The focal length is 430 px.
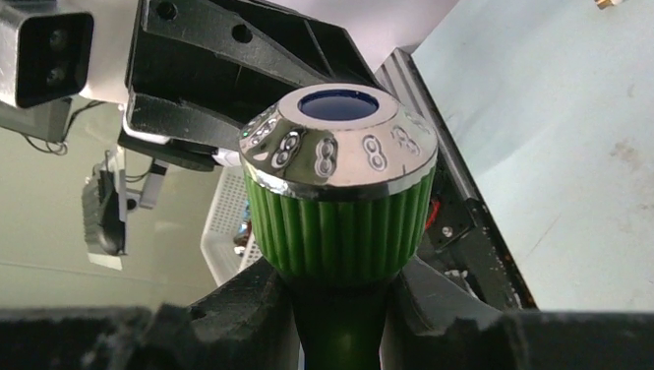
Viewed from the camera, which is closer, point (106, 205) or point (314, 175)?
point (314, 175)

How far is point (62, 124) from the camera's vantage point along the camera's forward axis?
0.718 meters

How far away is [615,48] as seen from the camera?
0.461 meters

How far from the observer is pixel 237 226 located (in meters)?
1.158

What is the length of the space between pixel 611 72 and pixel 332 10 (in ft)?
1.466

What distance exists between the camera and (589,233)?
437mm

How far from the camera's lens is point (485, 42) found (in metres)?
0.625

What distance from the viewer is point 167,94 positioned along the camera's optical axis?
20.6cm

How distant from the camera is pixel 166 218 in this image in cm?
158.4

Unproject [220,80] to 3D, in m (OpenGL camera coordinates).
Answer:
(-0.051, 0.051, -0.205)

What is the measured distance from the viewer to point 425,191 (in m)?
0.080

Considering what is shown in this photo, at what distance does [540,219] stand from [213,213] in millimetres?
862

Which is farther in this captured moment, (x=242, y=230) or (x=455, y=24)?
(x=242, y=230)

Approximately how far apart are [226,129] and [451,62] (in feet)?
1.829

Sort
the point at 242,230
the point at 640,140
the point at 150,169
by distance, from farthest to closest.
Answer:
the point at 242,230 > the point at 150,169 > the point at 640,140

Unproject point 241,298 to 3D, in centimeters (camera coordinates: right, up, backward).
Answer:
(-1.7, -2.2, -8.3)

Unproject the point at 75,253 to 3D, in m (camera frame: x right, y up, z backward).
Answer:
(-0.875, -0.238, -1.497)

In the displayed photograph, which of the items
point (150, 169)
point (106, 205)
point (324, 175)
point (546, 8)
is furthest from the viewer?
point (150, 169)

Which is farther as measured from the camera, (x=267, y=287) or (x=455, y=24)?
(x=455, y=24)

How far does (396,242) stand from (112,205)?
2.180ft

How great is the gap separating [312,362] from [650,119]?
47.0 centimetres

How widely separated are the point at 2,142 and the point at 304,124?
136.5cm

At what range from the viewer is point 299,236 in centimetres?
8.0
